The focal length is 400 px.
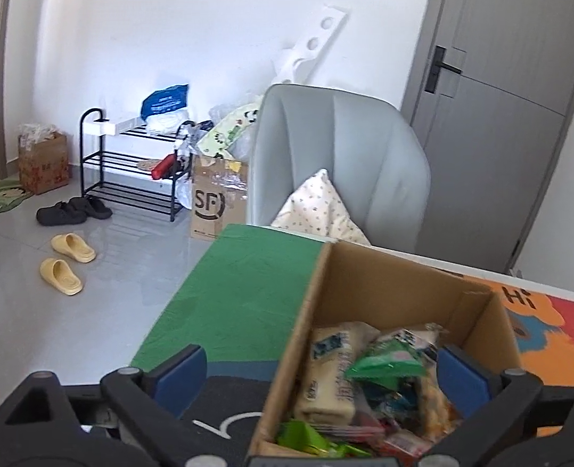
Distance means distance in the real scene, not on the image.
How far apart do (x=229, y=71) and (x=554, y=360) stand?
1.838 metres

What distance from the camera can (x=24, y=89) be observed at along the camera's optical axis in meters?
2.012

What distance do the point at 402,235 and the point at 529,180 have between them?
1279 millimetres

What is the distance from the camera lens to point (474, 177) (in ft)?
5.940

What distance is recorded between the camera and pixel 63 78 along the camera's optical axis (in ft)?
6.541

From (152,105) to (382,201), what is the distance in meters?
1.348

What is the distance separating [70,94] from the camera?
202.7cm

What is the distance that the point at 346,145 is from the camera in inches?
36.08

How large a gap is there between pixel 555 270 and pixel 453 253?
0.597 metres

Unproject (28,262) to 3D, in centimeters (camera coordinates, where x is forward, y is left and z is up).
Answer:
(150.4, 116.6, -10.9)

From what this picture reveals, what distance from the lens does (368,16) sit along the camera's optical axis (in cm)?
159.4

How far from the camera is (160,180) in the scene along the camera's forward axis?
6.592ft

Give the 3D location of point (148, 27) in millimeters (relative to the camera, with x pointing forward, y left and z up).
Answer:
(1793, 741, 1079)

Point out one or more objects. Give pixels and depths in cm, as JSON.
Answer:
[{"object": "cardboard box", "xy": [298, 325], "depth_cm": 22.3}, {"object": "snacks", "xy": [371, 388], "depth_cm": 24.7}, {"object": "green mat", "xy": [243, 283], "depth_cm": 42.2}]

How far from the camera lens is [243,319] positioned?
37.0 cm

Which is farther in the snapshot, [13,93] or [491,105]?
[13,93]

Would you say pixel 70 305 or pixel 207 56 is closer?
pixel 70 305

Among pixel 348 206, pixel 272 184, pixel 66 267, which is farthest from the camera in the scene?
pixel 66 267
